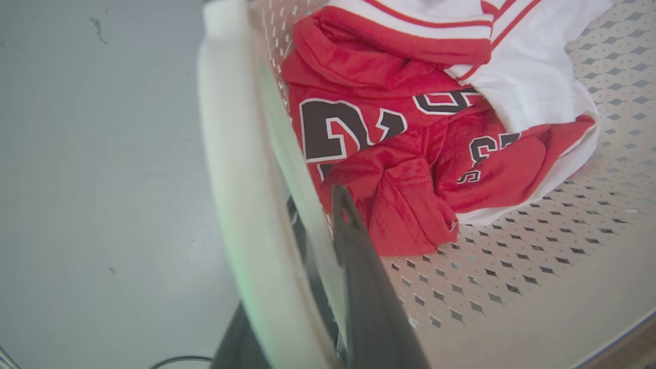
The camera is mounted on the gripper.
Q1. So how far away from us is the spot at (x=418, y=99) in this picture? [centimeters] Reply in plain English.
A1. The spot at (x=418, y=99) sits about 19 cm away.

Q2. Work out how far the spot at (x=497, y=148) is from the camera's viewpoint. [centimeters] Reply in plain English.
A2. Roughly 19 cm from the viewpoint.

Q3. Give the depth of the spot at (x=402, y=273) relative to the camera. [centimeters] Reply in plain English.
A3. About 19 cm from the camera.

Q4. Can you tell me whether the spot at (x=444, y=45) or the spot at (x=445, y=157) is closer to the camera? Reply in plain English.
A4. The spot at (x=444, y=45) is nearer the lens.

